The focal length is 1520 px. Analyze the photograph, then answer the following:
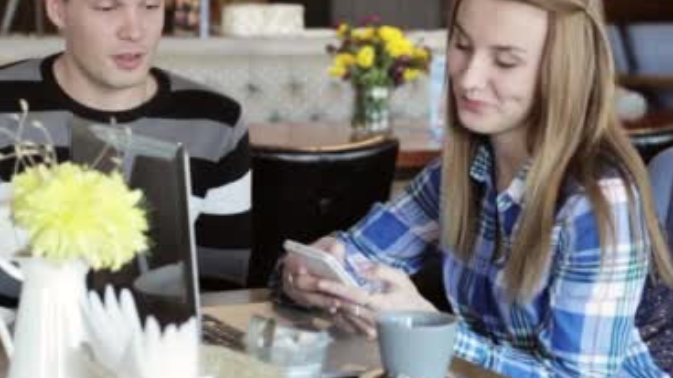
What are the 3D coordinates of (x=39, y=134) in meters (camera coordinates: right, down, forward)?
(-0.51, -0.09, 2.58)

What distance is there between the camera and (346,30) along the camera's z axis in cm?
492

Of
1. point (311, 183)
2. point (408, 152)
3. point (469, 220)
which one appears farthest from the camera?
point (408, 152)

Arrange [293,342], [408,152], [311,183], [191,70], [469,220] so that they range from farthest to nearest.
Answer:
[191,70] > [408,152] > [311,183] > [469,220] > [293,342]

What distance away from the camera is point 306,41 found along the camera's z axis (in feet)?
22.1

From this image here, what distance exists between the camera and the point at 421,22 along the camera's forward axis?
1001cm

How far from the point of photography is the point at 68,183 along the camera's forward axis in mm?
1548

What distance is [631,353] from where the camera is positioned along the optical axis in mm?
2060

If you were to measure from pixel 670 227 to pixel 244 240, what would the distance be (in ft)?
2.47

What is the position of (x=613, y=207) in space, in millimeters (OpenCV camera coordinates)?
(353, 23, 1951)

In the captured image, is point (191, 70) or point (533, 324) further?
point (191, 70)

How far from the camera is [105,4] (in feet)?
8.02

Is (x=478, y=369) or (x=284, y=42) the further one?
(x=284, y=42)

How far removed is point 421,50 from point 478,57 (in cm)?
298

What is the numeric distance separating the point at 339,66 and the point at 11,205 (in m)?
3.34

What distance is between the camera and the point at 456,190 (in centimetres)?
222

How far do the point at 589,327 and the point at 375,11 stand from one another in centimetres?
812

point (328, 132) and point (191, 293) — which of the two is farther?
point (328, 132)

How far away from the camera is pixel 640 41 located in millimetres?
9739

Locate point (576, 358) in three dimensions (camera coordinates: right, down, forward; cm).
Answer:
(30, 21, 190)

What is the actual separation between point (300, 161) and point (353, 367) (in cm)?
193

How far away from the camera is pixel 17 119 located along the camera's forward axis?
8.44 feet

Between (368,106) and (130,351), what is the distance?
3576 millimetres
